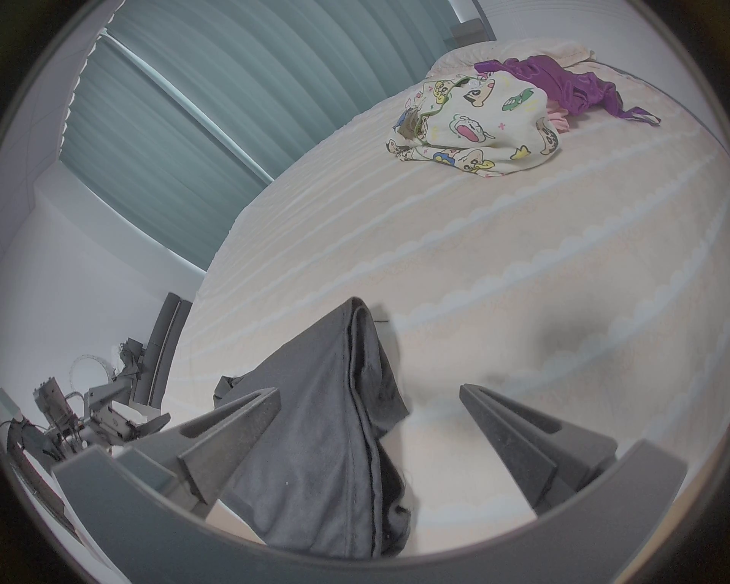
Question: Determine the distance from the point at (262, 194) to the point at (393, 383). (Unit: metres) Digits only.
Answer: 1.330

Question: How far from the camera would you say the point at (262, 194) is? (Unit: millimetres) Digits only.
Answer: 1072

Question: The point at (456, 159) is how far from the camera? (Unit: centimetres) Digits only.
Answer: 21.7

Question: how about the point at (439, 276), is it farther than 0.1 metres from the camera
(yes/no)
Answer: yes

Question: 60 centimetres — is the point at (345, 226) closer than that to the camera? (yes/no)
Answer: yes

